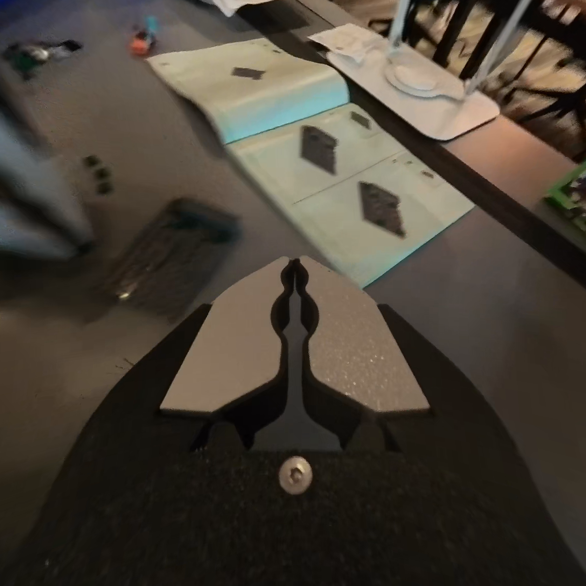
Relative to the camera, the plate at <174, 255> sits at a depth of 21.7 centimetres.
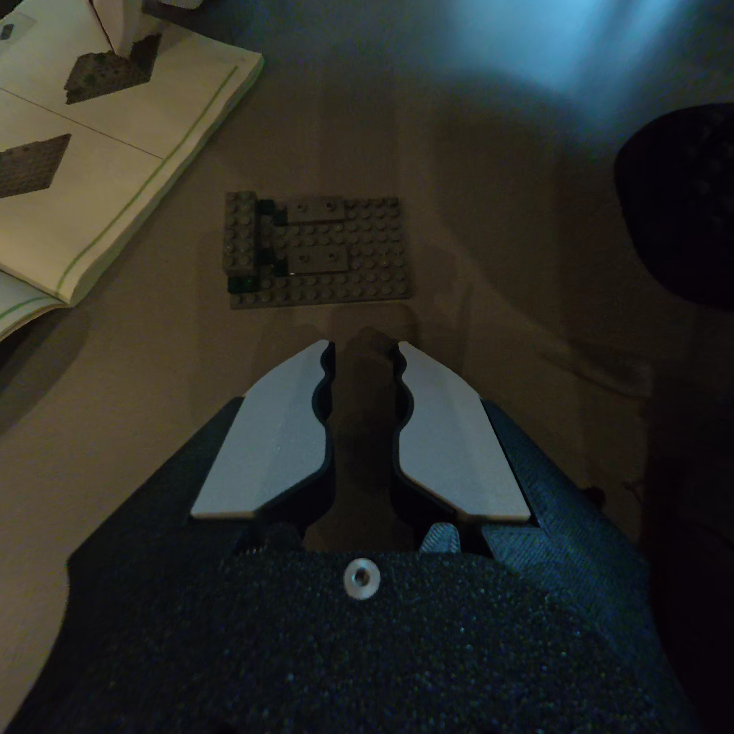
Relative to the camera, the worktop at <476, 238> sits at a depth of 18.0 centimetres.
